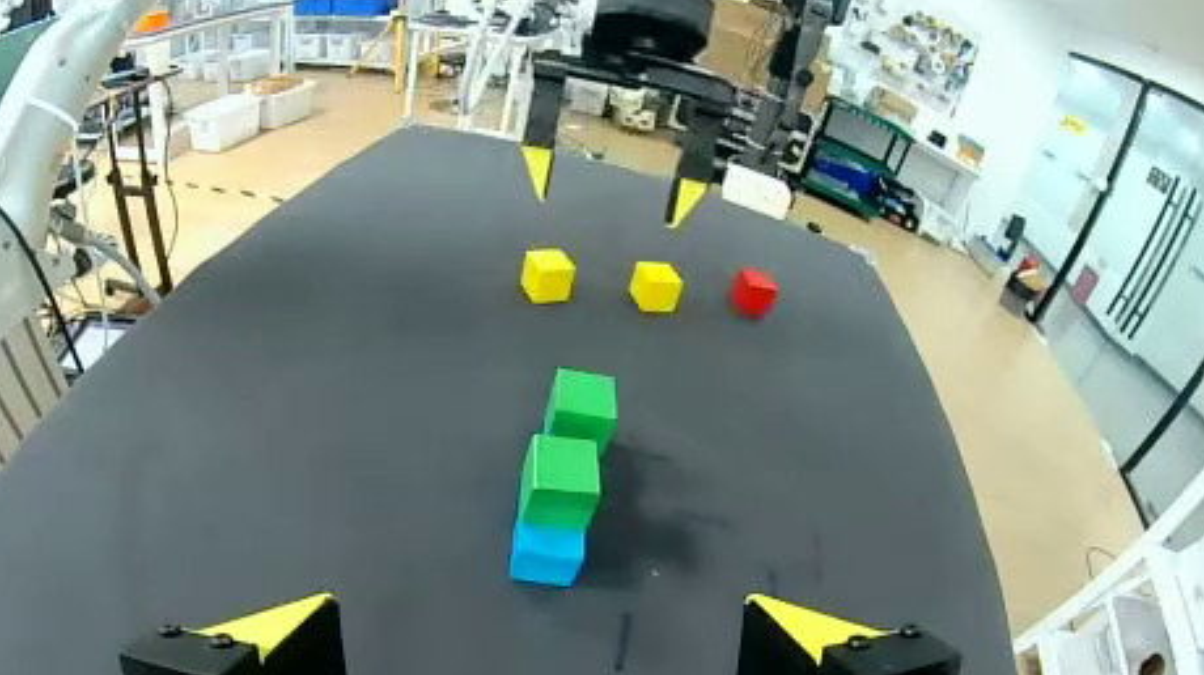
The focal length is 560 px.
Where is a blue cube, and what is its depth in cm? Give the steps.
Pixel: (548, 558)
Edge pixels: (514, 551), (581, 559)
Apparent size = √((581 - 514)² + (559 - 551)²) = 67 px
Actual size ≈ 3.1 cm
Distance = focal length · actual size / apparent size = 560 · 3.1 / 67 = 25.9 cm
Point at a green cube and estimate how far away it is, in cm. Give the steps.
Pixel: (558, 474)
Edge pixels: (556, 526), (567, 438)
Apparent size = √((567 - 556)² + (526 - 438)²) = 89 px
Actual size ≈ 3.9 cm
Distance = focal length · actual size / apparent size = 560 · 3.9 / 89 = 24.5 cm
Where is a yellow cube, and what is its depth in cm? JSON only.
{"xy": [658, 286], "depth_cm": 43.3}
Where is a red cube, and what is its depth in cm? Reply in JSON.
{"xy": [749, 291], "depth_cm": 46.8}
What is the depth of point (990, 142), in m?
2.94
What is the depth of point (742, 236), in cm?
60.8
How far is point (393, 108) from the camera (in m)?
2.95
